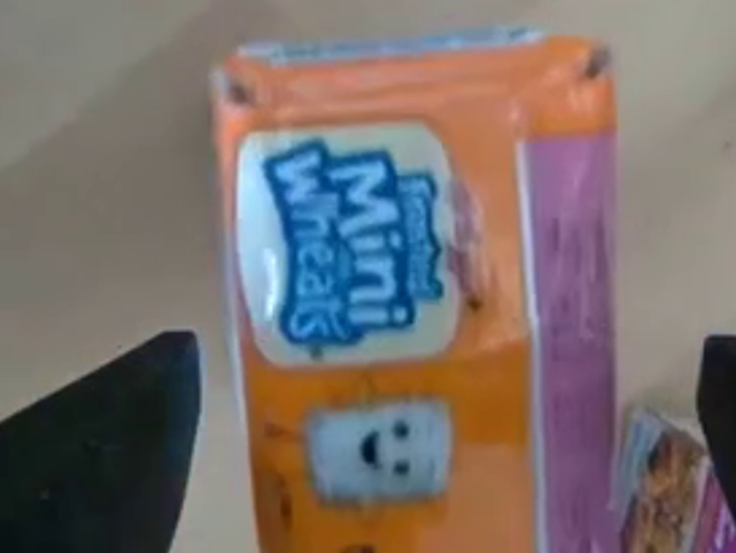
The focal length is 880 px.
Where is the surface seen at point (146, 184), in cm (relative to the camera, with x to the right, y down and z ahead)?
(-5.0, -2.1, 19.9)

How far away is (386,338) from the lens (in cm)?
8.4

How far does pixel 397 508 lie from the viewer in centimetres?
8.7

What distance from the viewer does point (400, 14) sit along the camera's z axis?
20.1 cm

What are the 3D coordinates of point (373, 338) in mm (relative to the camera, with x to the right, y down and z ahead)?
(1, 6, 84)

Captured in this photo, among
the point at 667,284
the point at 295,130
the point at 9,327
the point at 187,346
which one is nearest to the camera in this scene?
the point at 295,130

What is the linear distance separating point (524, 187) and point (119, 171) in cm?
13.5

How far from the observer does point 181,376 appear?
0.324ft

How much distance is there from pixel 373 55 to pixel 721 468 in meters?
0.06

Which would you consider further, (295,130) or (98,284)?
(98,284)

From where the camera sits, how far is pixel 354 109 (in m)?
0.08

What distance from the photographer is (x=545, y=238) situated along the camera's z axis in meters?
0.09

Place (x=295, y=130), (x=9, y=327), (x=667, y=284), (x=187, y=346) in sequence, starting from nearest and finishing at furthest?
(x=295, y=130), (x=187, y=346), (x=9, y=327), (x=667, y=284)

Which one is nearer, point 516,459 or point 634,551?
point 516,459

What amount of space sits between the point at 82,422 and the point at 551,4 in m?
0.16

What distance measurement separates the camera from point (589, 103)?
0.09 metres

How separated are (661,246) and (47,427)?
0.18 m

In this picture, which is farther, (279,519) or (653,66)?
(653,66)

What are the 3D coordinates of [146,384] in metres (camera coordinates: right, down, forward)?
(-0.022, 0.011, 0.089)

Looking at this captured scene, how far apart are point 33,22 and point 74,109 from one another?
0.80 inches

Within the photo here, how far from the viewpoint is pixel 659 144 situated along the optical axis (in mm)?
215

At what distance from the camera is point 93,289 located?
0.661 ft
